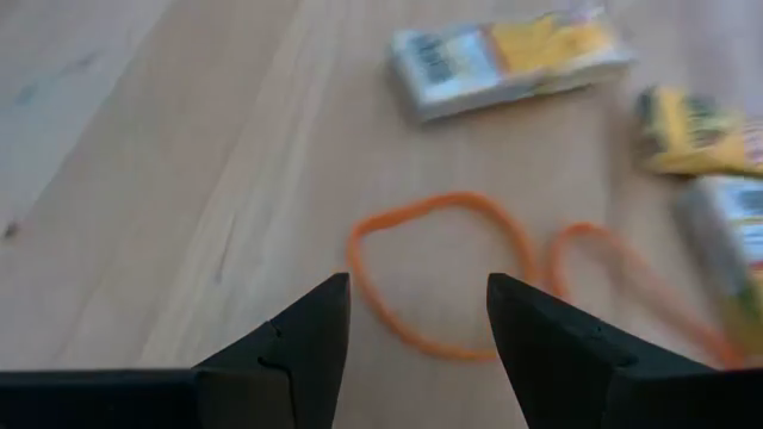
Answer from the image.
- If the yellow packet seen at (703,141) were pushed straight away from the barcode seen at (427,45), which way would it move from the camera's view, left or right?
- right
- If the gripper swept sideways toward the yellow packet seen at (703,141), which of its sides, right or left, would the gripper reach first, as seen from the camera?
- left
